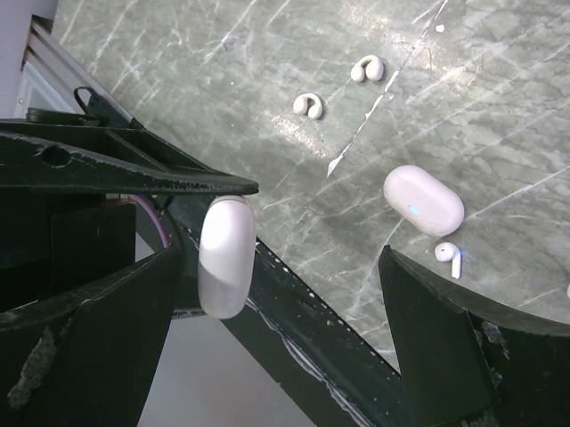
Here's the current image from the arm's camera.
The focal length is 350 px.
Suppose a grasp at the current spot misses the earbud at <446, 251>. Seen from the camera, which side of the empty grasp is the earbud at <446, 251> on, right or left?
right
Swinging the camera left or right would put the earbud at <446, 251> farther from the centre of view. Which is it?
left
